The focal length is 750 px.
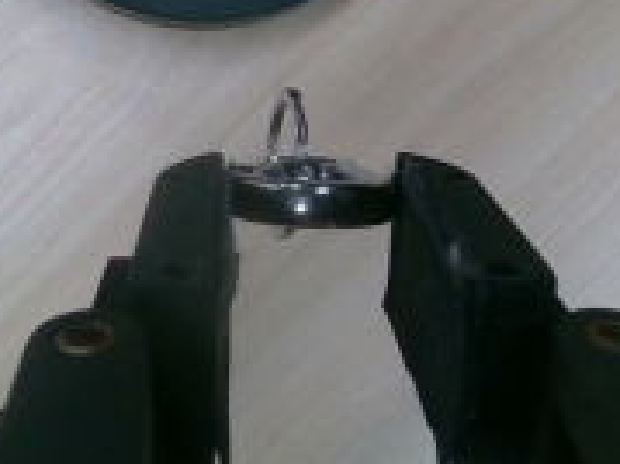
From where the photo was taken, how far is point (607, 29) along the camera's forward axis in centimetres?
26.6

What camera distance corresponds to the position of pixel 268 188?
0.104 metres

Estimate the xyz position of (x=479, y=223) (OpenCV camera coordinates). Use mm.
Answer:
(19, -1, 89)

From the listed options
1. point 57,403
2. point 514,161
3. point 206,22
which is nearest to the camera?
point 57,403

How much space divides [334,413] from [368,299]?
4.2 cm

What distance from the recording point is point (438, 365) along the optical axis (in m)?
0.088

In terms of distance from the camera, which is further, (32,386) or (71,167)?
(71,167)

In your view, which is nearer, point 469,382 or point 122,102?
point 469,382

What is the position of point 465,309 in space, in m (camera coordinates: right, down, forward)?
(0.016, 0.008, 0.079)

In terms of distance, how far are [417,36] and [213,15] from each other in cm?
7.0

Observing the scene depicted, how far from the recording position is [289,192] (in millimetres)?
103

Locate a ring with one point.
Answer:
(296, 185)

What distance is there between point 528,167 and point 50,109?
0.538 feet

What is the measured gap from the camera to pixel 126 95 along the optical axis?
238 millimetres

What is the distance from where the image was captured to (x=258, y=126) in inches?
9.77

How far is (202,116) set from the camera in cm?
24.4

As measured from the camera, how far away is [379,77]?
25.4 cm

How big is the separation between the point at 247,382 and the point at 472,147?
0.368 ft
